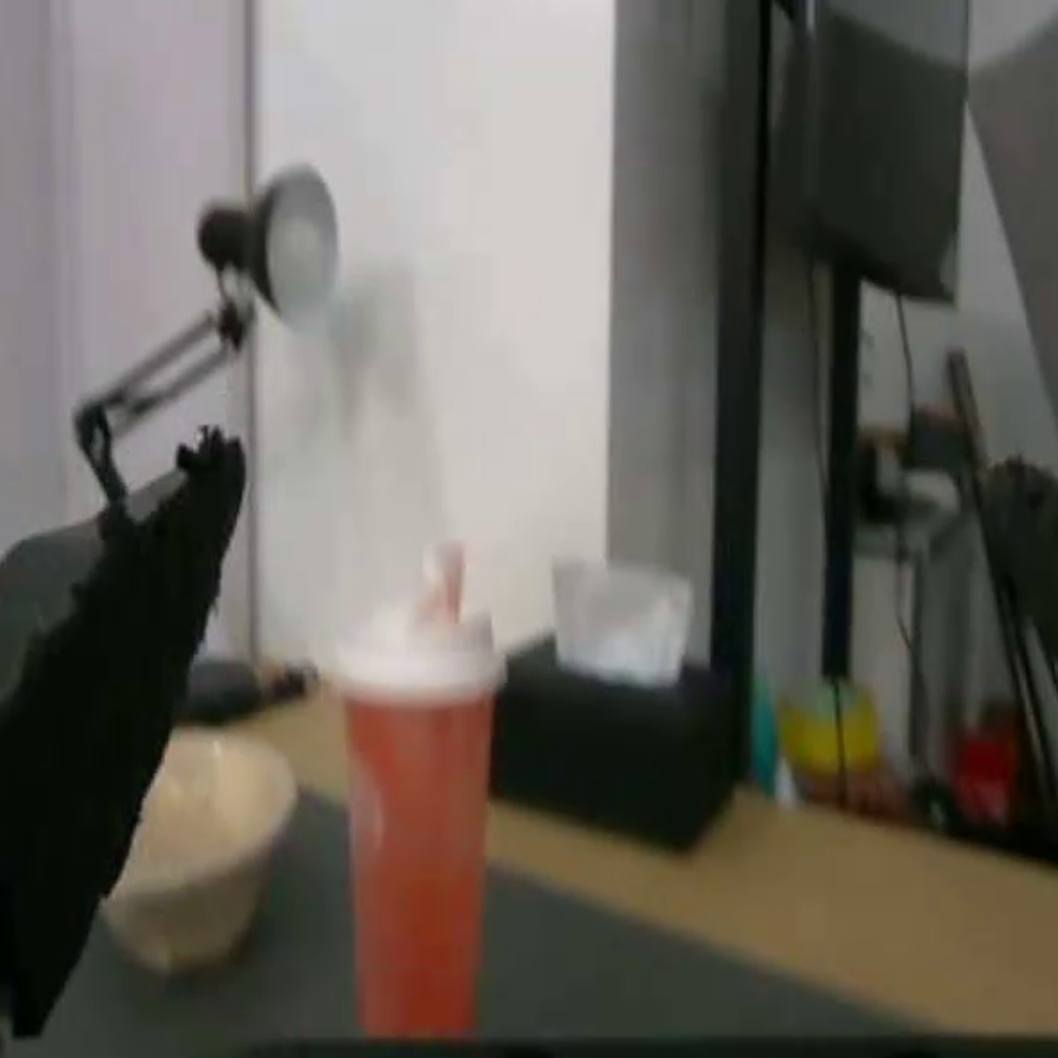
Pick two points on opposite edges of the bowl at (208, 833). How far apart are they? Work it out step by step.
True size: about 16.6 cm
Edges: (155, 969), (247, 735)
Size in pixels = sqrt((247 - 155)^2 + (969 - 735)^2) = 251 px
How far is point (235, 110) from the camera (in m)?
1.134
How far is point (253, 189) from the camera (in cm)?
115.6
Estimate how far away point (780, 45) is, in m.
0.967
